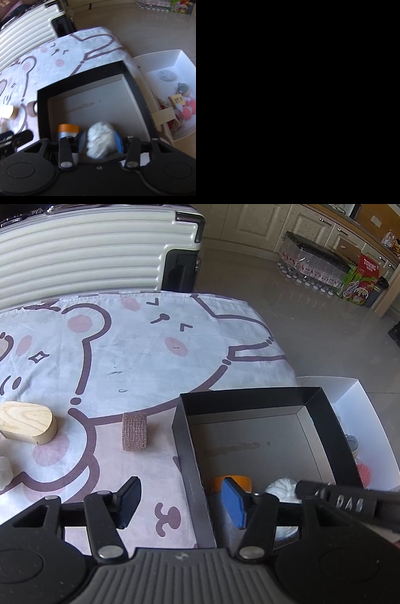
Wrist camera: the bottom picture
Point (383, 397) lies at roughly 0.81 metres from the camera.
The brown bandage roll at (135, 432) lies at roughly 0.23 metres from the camera.
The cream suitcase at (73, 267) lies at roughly 0.34 metres from the camera.
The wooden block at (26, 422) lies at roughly 0.22 metres from the camera.
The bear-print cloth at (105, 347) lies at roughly 0.33 metres from the camera.
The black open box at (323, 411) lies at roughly 0.28 metres from the camera.
